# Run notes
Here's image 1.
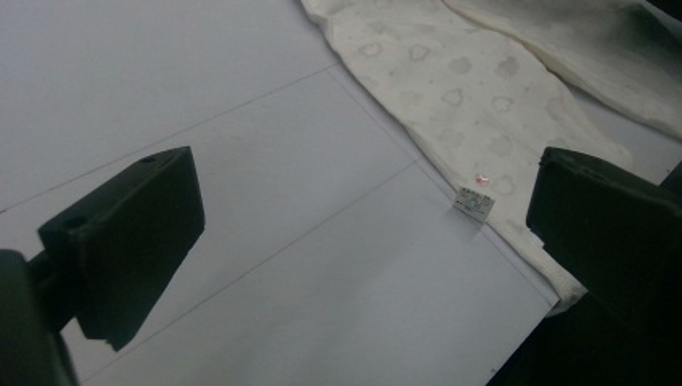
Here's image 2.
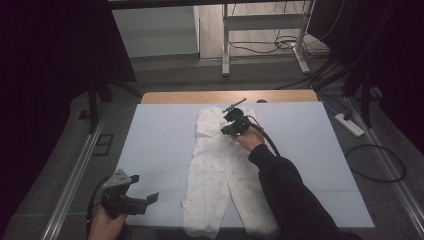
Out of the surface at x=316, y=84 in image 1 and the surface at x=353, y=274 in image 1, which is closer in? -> the surface at x=353, y=274 in image 1
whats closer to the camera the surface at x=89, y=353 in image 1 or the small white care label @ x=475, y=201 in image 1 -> the surface at x=89, y=353 in image 1
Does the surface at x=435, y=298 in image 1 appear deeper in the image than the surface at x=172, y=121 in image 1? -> no
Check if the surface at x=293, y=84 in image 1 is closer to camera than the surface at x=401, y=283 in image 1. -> no
